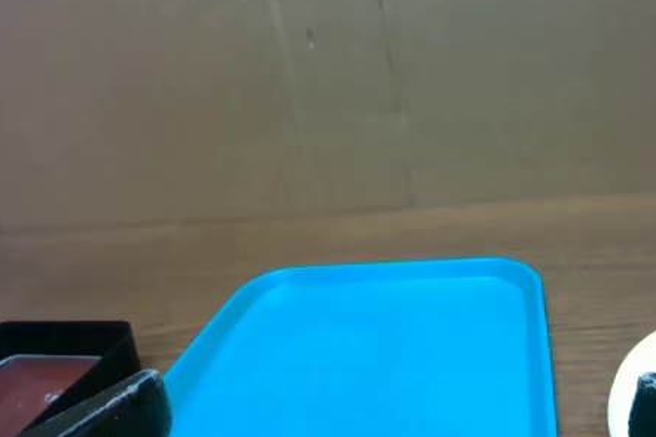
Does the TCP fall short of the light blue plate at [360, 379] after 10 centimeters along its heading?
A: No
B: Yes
B
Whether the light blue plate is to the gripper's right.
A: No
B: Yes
A
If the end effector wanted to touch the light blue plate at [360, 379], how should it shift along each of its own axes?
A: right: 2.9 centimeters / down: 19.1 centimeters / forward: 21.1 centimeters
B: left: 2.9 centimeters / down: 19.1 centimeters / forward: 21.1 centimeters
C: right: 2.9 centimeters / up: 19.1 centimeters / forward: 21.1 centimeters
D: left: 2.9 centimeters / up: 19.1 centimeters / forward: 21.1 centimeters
B
